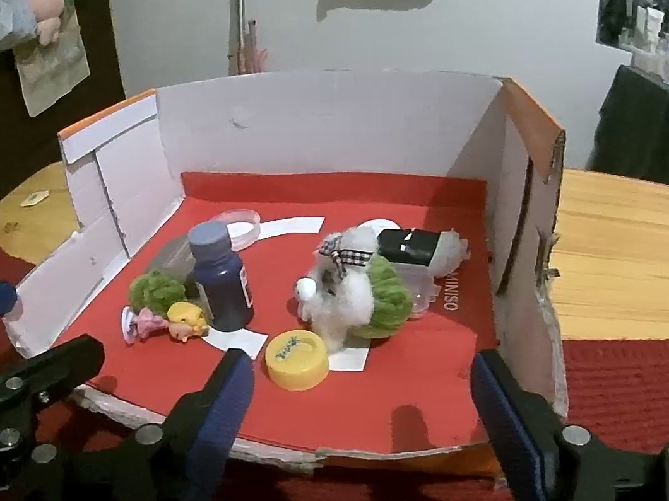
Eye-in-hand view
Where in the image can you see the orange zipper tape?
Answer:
I don't see the orange zipper tape anywhere in the frame.
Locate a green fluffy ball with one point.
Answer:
<158, 289>
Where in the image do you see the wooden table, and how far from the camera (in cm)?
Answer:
<653, 258>, 25.0 centimeters
